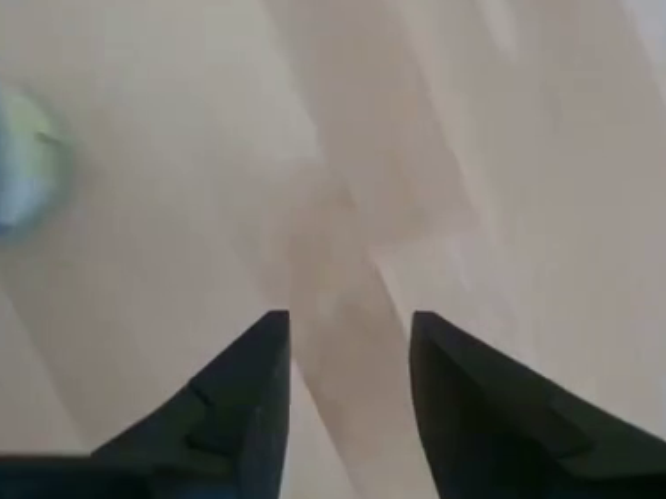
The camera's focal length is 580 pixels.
The point at (144, 263) has a depth from the camera of nine inches.
The point at (77, 217) has a depth from the camera of nine inches.
The point at (260, 372) has a depth from the camera of three inches.
